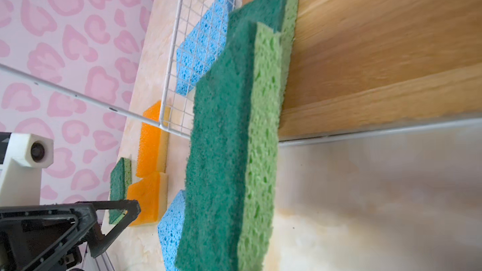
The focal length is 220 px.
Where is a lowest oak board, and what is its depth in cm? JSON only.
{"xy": [419, 45], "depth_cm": 12.4}
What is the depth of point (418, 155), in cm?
12.7
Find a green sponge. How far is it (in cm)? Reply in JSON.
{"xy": [121, 173], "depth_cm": 46.0}
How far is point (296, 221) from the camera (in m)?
0.176
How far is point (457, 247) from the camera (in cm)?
11.0
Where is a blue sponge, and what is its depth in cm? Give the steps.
Position in the image: (201, 48)
Endpoints: (177, 80), (232, 6)
Size in the image = sqrt((232 - 177)**2 + (80 - 6)**2) = 92 px
Real size ~ 12.1 cm
Distance from the camera = focal length * real size / size in the image = 220 * 12.1 / 92 = 28.9 cm
